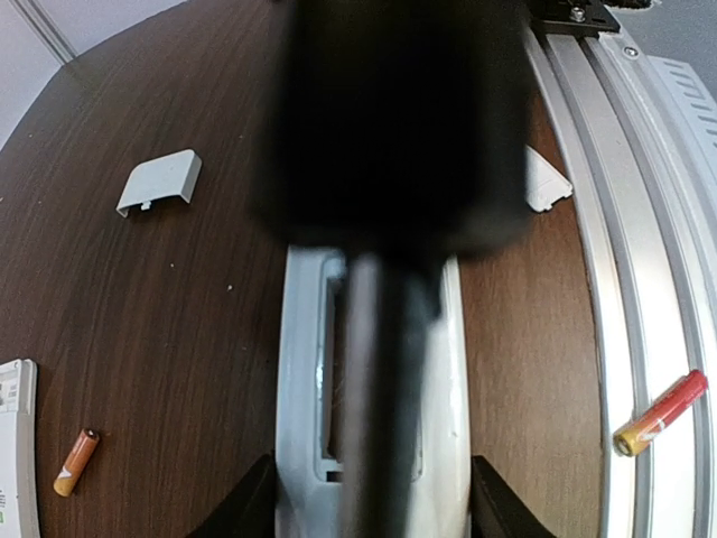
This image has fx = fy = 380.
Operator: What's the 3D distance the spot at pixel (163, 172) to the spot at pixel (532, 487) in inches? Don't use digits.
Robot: Ten inches.
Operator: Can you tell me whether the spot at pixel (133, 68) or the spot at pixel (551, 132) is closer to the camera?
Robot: The spot at pixel (551, 132).
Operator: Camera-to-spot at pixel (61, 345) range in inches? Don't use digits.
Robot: Seven inches.
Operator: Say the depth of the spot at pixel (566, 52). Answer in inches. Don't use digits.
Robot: Eight inches.
